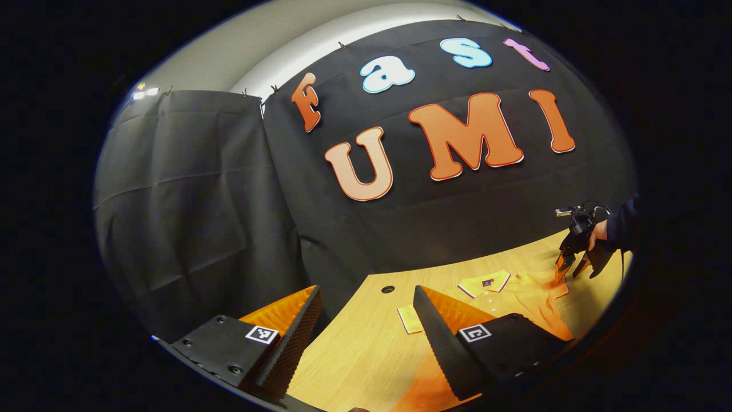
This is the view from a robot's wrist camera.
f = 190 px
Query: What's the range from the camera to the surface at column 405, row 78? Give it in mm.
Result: Roughly 584 mm
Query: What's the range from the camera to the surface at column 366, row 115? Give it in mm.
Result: Roughly 705 mm
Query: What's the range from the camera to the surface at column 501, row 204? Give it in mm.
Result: Roughly 587 mm
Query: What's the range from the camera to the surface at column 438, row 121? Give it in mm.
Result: Roughly 589 mm
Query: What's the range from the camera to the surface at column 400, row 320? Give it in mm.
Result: Roughly 465 mm
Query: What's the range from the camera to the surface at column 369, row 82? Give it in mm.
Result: Roughly 645 mm
